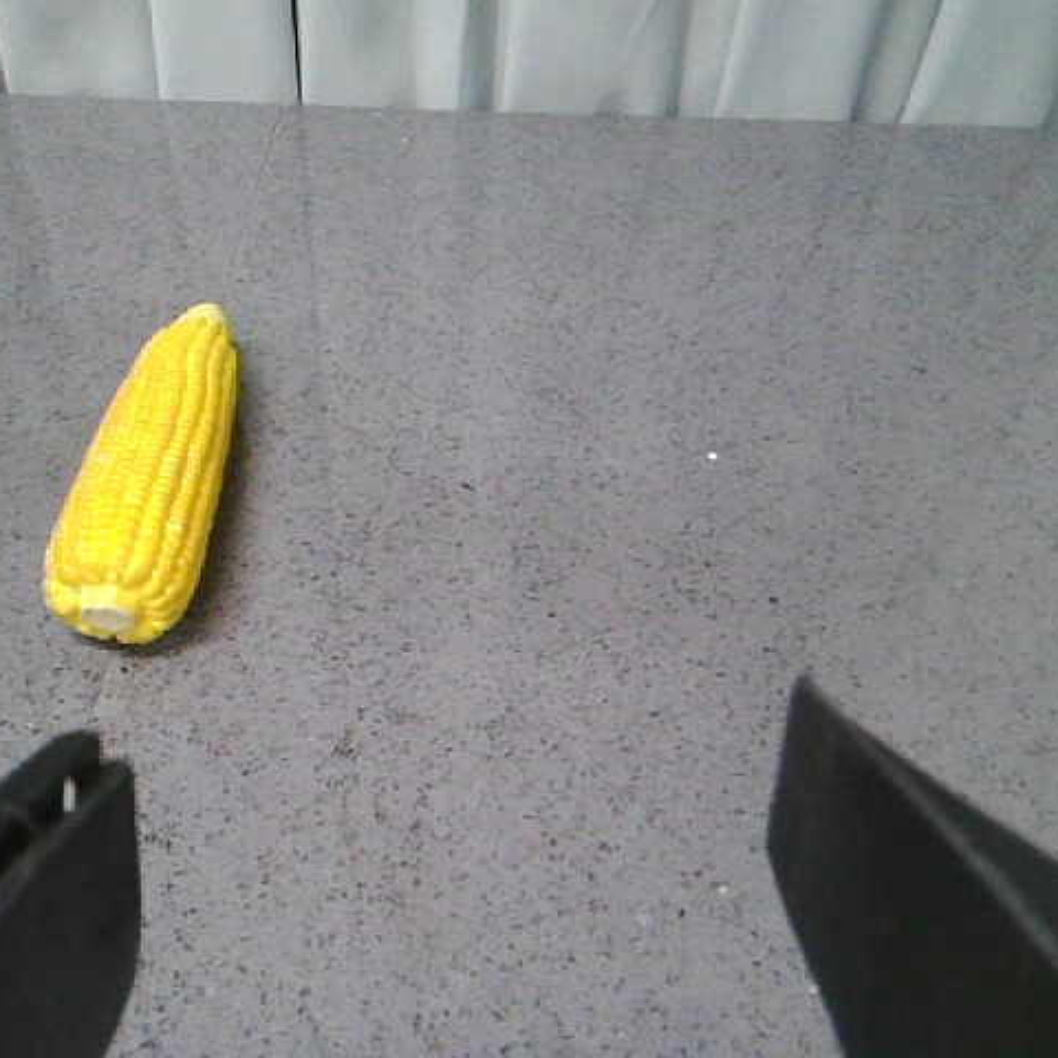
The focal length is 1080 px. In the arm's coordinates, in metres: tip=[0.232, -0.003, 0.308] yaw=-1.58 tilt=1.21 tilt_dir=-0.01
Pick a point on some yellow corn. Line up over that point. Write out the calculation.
Yellow corn: at (128, 541)
Where the gripper would land: below the image
Error right in the image ≈ -0.104 m
Error up in the image ≈ 0.195 m
Image right, in the arm's axes = (cos(yaw), sin(yaw)) = (cos(-1.58), sin(-1.58)) = (-0.009, -1.000)
Image up, in the arm's axes = (-sin(yaw), cos(yaw)) = (1.000, -0.009)
Move = error right × image right + error up × image up = -0.104 × (-0.009, -1.000) + 0.195 × (1.000, -0.009) = (0.196, 0.102) m
Target = tip + move = (0.232, -0.003) + (0.196, 0.102) = (0.428, 0.099) m
Length of the move = √(0.196² + 0.102²) = 0.221 m
Lined up to begin with (within 0.02 m)? 0.221 ≥ 0.02, so no
